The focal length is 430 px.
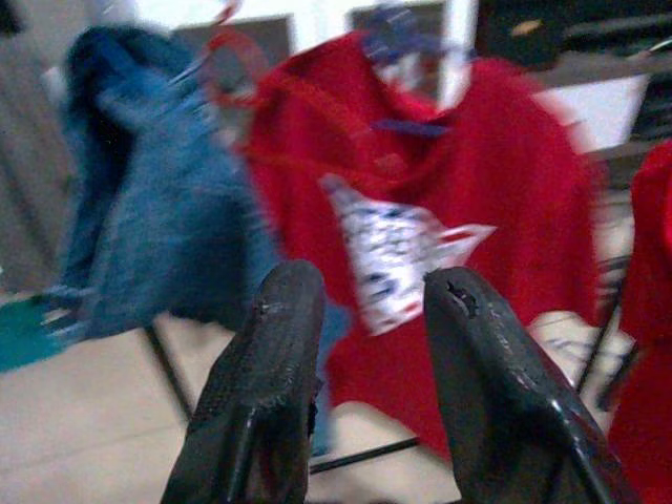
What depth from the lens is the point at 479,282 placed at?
0.082 m

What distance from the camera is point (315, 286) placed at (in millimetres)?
87

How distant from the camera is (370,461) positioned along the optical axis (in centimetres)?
88.3

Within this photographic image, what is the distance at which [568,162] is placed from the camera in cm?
34.3

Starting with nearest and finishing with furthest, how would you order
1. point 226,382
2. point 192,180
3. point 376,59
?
point 226,382, point 192,180, point 376,59

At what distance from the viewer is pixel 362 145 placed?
437mm

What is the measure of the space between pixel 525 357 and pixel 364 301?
1.485 feet

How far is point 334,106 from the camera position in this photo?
0.425 meters

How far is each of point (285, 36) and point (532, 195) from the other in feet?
2.319

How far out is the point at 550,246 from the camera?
381 millimetres

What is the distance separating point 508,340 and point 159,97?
0.302 meters

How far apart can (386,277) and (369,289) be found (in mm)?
27

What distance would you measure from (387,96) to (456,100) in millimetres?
71

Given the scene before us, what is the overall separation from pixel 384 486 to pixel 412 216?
636 mm

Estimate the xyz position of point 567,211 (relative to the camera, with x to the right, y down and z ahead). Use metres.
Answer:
(0.193, -0.033, 0.359)

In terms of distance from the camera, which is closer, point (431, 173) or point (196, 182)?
point (196, 182)

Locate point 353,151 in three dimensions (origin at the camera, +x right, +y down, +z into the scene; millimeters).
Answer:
(14, -103, 443)

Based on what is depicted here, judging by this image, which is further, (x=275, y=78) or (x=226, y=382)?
(x=275, y=78)

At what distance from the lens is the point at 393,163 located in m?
0.436

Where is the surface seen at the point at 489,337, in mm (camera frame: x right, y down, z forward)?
(24, 14, 69)

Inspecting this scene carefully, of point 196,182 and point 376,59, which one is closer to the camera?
point 196,182

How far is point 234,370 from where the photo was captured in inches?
2.56

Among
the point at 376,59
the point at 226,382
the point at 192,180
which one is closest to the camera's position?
the point at 226,382
